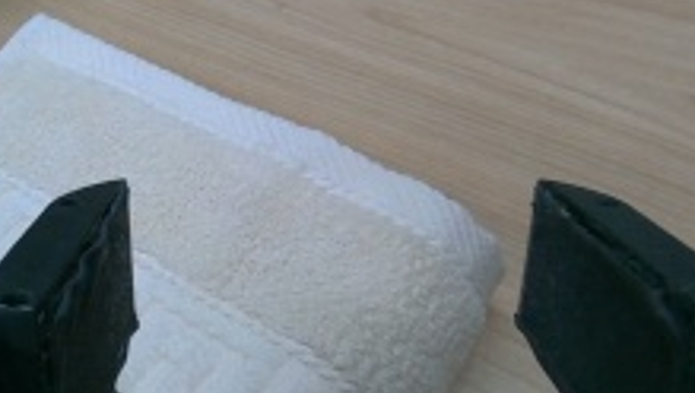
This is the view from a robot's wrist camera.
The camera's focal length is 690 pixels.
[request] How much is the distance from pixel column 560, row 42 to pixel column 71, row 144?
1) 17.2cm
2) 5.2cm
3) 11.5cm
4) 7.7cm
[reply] 1
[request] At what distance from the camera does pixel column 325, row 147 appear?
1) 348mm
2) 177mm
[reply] 2
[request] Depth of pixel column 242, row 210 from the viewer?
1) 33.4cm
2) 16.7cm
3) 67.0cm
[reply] 2
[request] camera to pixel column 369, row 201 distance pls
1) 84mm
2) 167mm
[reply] 2
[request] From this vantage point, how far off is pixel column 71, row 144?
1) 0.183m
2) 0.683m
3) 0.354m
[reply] 1
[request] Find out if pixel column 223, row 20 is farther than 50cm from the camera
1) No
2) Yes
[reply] 1
